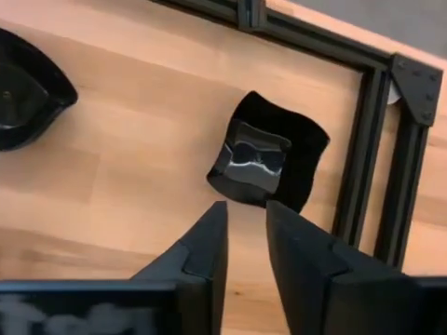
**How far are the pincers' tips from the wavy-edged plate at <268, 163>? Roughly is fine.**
0.18 meters

